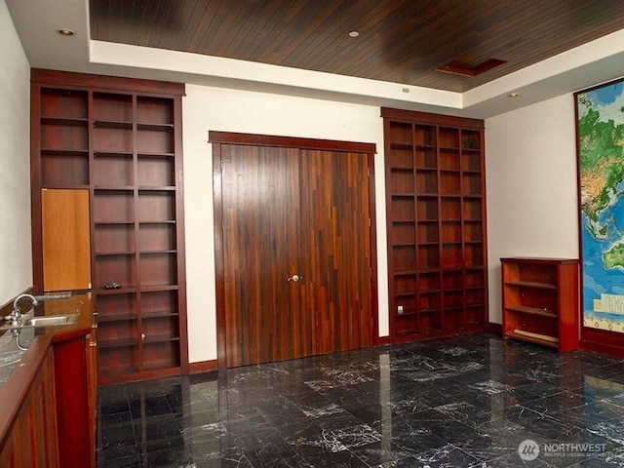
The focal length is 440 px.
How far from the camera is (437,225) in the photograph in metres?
6.03

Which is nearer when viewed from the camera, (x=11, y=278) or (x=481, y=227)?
(x=11, y=278)

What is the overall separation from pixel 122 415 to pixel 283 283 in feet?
6.87

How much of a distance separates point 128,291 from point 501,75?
4.70 m

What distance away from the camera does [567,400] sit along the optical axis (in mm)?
3574

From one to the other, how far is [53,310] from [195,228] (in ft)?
5.99

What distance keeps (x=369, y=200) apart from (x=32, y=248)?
3.60 m

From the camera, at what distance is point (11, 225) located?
9.98 feet

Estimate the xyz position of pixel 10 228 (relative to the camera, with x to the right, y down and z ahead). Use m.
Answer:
(-2.05, -0.04, 3.01)

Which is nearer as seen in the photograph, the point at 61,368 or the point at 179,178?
the point at 61,368

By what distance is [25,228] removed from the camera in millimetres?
3631

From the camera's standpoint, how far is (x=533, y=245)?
5.66 m

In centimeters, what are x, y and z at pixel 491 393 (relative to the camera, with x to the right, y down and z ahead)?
(154, 136, 379)

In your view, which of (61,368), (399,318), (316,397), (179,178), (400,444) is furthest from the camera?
(399,318)

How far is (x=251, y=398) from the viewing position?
3.83 m

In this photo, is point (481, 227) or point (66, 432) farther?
point (481, 227)

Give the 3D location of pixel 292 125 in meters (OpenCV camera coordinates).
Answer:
(-0.23, -1.24, 5.06)

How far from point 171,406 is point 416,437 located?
1.99 m

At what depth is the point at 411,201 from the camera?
6.00 m

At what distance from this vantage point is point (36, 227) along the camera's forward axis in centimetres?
395

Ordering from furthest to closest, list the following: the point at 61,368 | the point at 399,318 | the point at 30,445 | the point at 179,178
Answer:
the point at 399,318 → the point at 179,178 → the point at 61,368 → the point at 30,445

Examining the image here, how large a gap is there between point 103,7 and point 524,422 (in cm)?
435

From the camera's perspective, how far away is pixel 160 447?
2.95 m
